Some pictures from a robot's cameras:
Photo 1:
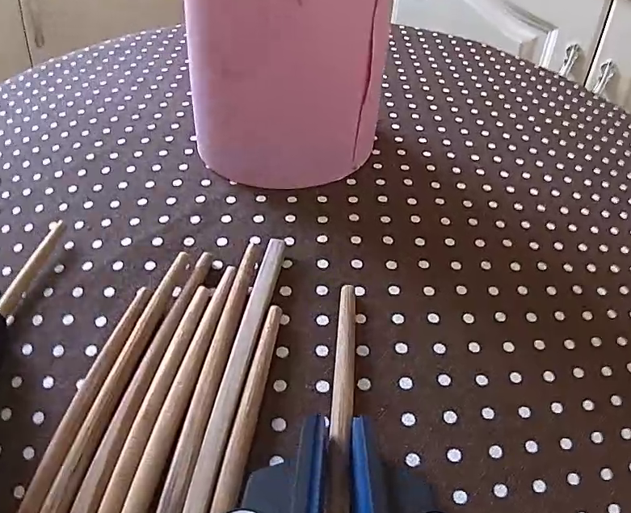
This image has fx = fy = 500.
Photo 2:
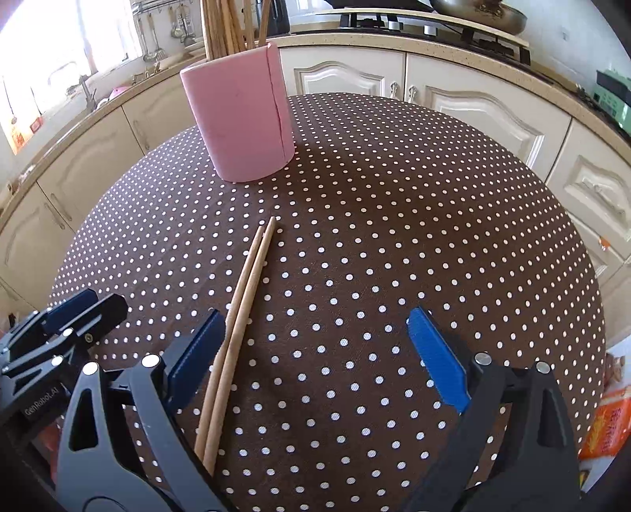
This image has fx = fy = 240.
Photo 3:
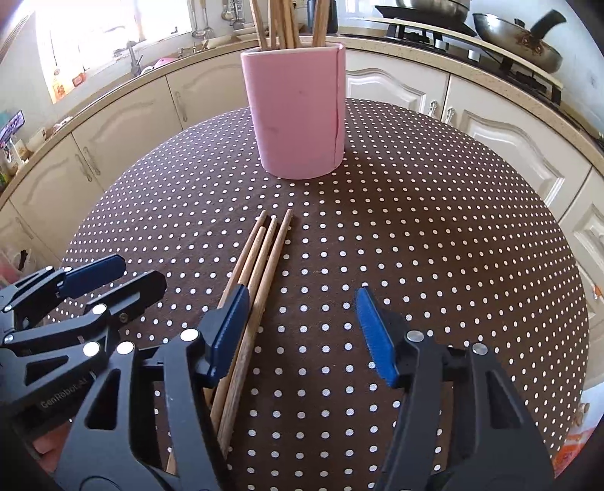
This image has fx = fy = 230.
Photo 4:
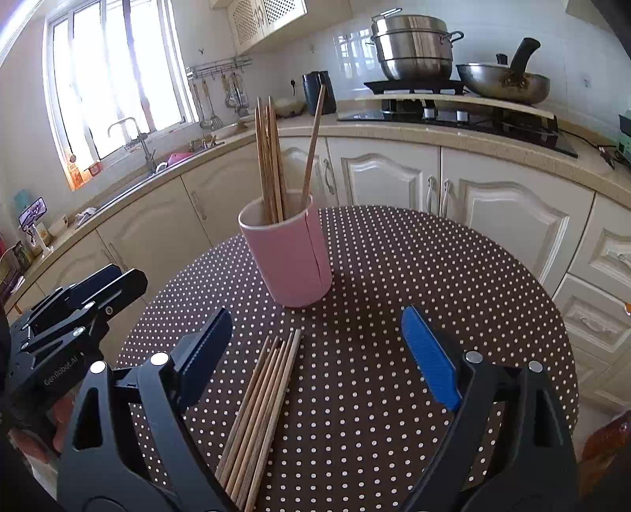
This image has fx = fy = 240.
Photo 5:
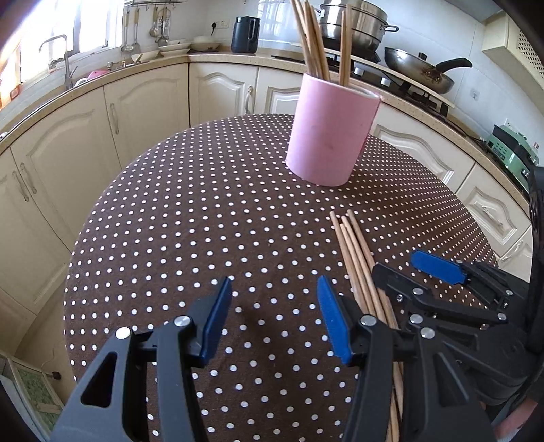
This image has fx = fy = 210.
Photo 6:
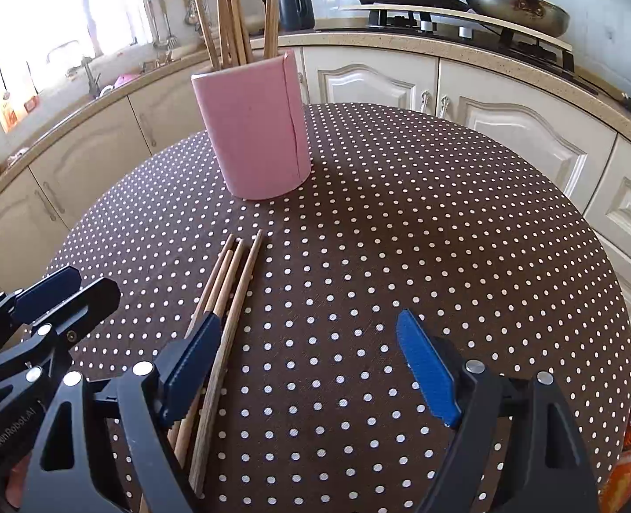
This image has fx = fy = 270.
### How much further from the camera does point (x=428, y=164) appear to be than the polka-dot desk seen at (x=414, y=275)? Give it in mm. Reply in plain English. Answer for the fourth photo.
Roughly 286 mm farther from the camera.

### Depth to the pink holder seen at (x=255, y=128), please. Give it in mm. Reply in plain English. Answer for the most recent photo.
The depth is 172 mm.

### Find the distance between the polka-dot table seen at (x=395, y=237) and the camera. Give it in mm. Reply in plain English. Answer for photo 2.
About 153 mm from the camera.

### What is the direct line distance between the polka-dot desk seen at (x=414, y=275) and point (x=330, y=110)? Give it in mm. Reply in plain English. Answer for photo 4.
My estimate is 1059 mm.

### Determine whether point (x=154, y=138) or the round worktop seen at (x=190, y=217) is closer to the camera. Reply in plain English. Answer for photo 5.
Pretty sure it's the round worktop seen at (x=190, y=217).

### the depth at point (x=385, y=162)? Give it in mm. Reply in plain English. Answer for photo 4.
Somewhere near 669 mm.

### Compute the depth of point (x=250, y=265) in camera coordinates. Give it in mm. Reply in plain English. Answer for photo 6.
The camera is 172 mm from point (x=250, y=265).

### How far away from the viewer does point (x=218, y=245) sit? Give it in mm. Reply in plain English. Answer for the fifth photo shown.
Around 156 mm.

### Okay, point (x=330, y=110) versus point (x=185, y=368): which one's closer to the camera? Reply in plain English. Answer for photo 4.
Should be point (x=185, y=368).

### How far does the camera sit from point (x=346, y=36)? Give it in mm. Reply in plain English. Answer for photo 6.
Roughly 493 mm from the viewpoint.

